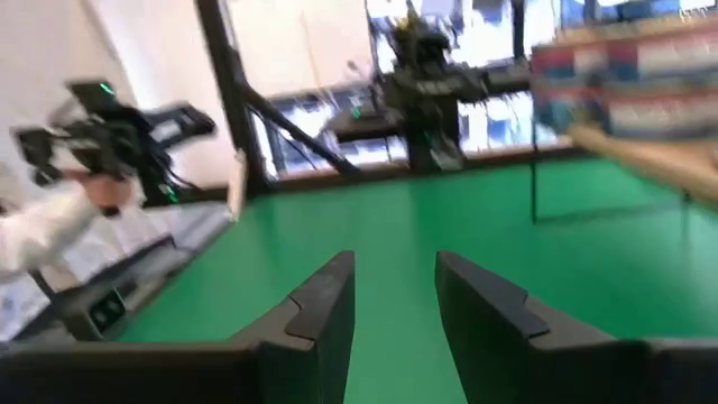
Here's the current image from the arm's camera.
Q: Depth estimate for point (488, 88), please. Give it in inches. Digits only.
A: 23.9
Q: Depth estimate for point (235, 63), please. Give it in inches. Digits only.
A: 30.6
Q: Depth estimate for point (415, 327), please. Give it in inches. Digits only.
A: 14.1
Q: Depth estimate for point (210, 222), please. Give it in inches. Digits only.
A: 28.3
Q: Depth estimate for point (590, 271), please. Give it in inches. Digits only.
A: 15.7
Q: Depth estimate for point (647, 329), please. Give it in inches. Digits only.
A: 12.3
